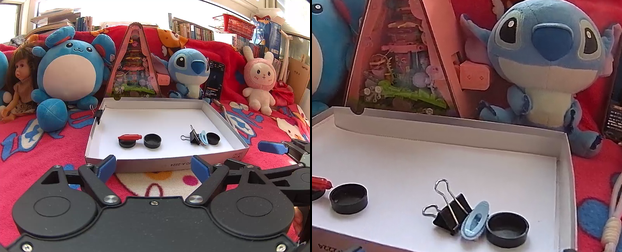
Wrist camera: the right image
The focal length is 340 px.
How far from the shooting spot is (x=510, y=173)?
1.184 ft

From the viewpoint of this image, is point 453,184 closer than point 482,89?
Yes

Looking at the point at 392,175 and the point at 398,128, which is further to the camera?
the point at 398,128

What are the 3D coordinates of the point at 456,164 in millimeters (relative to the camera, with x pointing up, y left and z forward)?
(-42, 12, 375)

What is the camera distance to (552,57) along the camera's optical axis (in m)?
0.390

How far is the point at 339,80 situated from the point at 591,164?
1.182 ft

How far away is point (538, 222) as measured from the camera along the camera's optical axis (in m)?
0.286

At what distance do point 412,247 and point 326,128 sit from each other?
248mm

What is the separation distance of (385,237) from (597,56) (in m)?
0.322

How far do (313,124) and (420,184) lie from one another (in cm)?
17.4

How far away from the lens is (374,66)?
0.473m

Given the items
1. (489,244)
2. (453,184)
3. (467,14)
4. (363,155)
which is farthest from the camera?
(467,14)

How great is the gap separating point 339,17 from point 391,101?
151mm

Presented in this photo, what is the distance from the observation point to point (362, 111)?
0.445m

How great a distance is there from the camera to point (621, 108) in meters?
0.478

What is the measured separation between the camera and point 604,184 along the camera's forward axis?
0.350 m

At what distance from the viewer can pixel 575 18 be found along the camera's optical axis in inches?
15.39

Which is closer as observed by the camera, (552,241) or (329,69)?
(552,241)

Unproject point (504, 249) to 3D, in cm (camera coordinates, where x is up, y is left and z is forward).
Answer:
(-9.4, -3.0, 25.5)

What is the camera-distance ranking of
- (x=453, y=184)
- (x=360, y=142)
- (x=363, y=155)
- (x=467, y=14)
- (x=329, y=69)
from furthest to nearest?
(x=467, y=14)
(x=329, y=69)
(x=360, y=142)
(x=363, y=155)
(x=453, y=184)

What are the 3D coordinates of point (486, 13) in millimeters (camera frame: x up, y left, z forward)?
(172, -30, 510)

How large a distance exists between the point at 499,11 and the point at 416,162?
26.9 centimetres

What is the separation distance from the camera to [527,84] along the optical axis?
1.388ft
